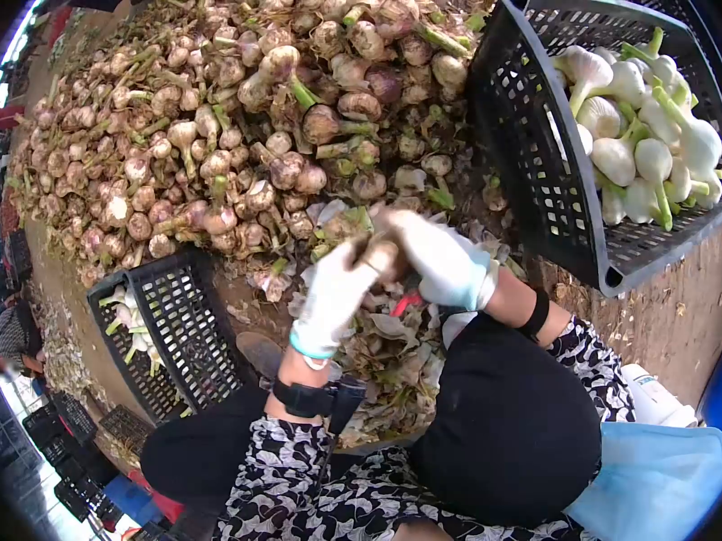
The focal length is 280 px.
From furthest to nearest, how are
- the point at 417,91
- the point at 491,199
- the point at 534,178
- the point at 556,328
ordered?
the point at 491,199
the point at 417,91
the point at 534,178
the point at 556,328

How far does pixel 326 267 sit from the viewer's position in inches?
11.34

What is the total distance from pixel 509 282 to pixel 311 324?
0.208m

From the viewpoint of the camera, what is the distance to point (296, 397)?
10.09 inches

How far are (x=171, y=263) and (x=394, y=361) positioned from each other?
0.481 m

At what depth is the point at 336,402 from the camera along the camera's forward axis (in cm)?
27.7

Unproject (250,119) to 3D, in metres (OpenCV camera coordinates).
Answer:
(-0.208, -0.281, 0.435)

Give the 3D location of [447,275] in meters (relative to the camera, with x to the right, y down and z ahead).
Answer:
(0.085, 0.005, 0.264)

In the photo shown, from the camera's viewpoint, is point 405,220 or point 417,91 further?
point 417,91

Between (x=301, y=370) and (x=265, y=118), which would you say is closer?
(x=301, y=370)

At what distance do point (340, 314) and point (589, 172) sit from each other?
0.847 feet

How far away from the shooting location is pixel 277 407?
0.259m

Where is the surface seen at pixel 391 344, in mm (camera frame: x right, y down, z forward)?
(56, 137, 498)

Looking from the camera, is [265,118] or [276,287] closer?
[265,118]

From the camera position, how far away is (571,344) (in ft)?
0.777

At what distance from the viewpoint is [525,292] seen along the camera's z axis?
26.1cm

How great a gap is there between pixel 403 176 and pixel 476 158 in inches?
5.75

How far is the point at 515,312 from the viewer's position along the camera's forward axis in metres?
0.258

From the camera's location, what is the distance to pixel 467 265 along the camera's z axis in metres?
0.261

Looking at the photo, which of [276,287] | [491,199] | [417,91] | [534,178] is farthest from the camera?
[276,287]

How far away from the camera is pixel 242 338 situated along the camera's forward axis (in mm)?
575

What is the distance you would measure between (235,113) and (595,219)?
54.4 centimetres

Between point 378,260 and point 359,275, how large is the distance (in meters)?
0.024
